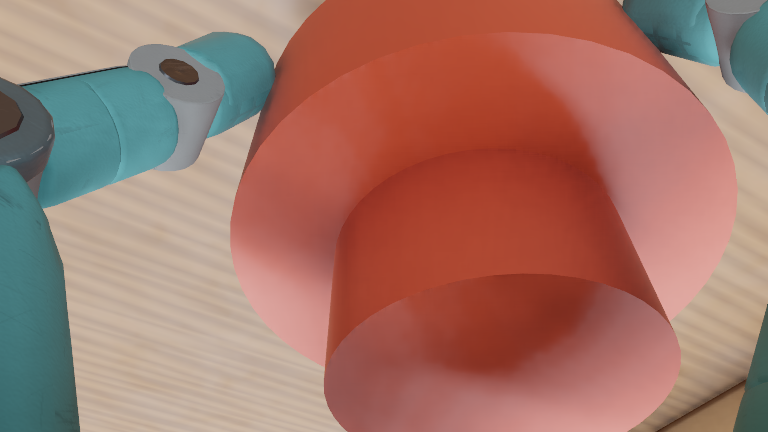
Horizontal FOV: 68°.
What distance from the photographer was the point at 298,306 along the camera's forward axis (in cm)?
15.1

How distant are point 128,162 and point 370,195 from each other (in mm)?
49

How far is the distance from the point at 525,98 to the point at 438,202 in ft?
0.09

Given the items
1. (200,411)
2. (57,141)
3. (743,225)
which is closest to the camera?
(57,141)

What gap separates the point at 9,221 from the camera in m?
0.08

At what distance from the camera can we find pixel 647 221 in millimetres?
131

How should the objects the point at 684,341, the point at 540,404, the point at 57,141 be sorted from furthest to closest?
the point at 684,341, the point at 540,404, the point at 57,141

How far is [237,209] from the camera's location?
0.13 meters

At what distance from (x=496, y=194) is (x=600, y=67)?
1.20 inches

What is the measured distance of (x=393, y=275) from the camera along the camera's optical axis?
0.10m

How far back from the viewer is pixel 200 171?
11.19 inches

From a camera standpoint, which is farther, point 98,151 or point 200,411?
point 200,411

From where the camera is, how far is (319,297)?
14.9 centimetres

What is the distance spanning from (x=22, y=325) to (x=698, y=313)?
38.0 cm

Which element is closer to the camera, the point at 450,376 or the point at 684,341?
the point at 450,376

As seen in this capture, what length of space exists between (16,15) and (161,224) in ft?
0.39

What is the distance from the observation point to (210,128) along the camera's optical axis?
0.426 feet

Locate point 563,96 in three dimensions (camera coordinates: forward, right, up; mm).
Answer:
(110, 35, 23)

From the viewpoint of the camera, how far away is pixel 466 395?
4.56 inches

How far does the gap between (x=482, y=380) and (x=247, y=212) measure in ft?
0.21

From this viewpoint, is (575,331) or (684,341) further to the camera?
(684,341)

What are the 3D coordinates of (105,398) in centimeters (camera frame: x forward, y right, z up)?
(42.3, -20.7, -13.6)

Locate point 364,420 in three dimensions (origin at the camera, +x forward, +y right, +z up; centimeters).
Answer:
(12.2, -0.4, -4.4)
